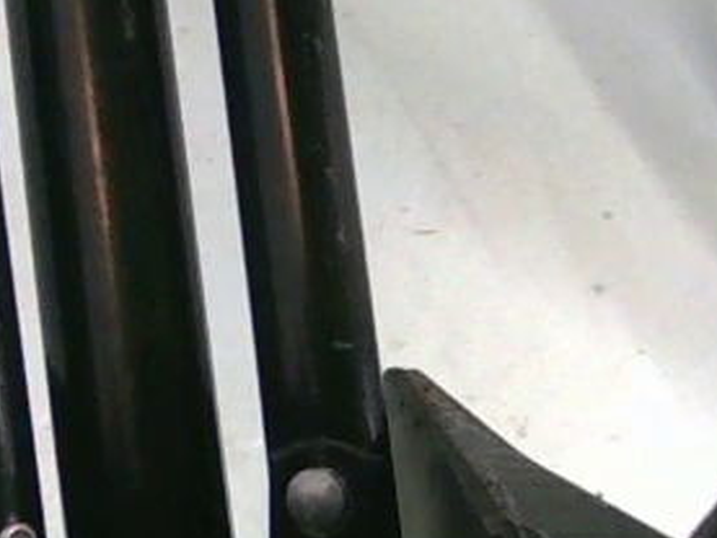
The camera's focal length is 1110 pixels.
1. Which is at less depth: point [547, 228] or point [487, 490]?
point [487, 490]
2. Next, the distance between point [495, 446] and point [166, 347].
~3.5 centimeters
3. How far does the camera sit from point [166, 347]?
~11.2 centimeters
